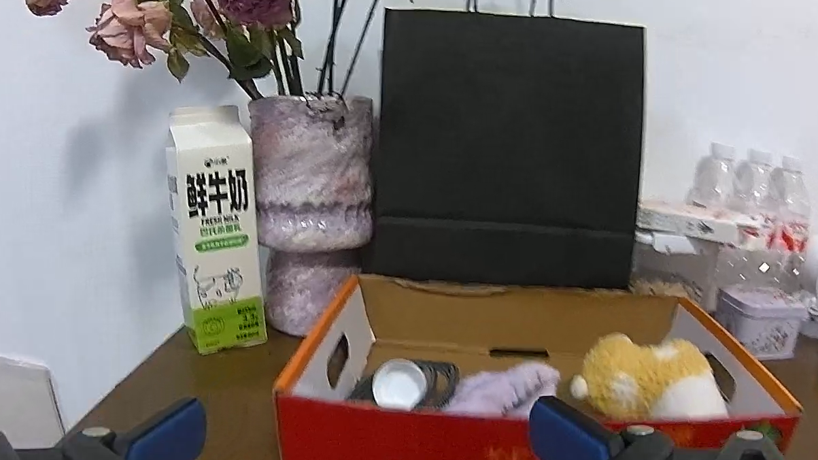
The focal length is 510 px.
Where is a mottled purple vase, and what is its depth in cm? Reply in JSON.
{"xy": [311, 145], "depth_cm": 45.2}
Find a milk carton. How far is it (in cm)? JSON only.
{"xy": [209, 158], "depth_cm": 43.4}
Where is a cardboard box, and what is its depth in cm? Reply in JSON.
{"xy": [361, 450], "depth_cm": 27.2}
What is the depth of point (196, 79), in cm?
57.2
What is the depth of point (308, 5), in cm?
53.2
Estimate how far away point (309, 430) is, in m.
0.273
